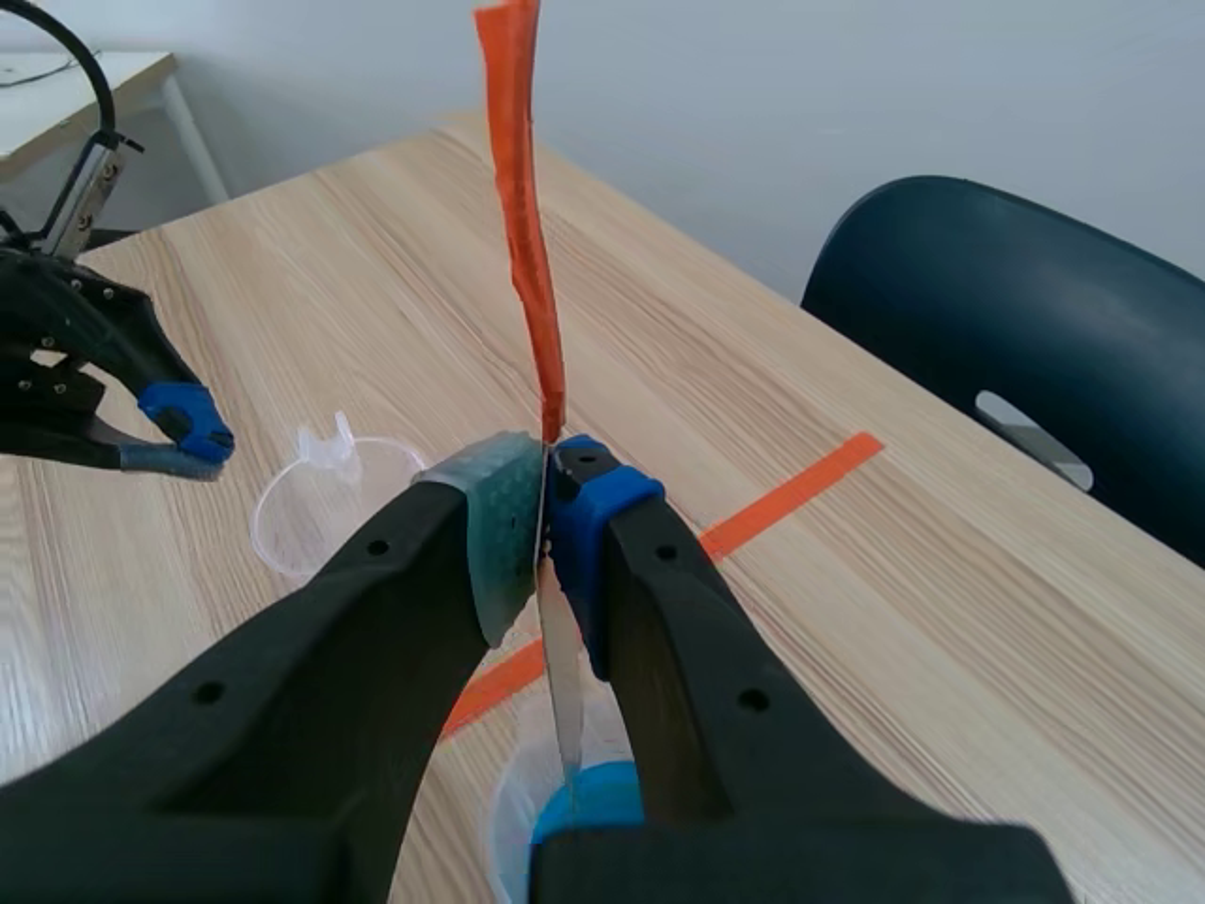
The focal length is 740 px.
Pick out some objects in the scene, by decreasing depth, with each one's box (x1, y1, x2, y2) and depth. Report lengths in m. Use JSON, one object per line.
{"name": "white table", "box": [0, 51, 230, 203], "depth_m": 1.011}
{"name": "dark blue chair", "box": [802, 177, 1205, 565], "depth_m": 0.549}
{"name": "clear plastic cup", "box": [250, 412, 426, 580], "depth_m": 0.413}
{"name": "orange tape strip", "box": [441, 433, 885, 740], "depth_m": 0.398}

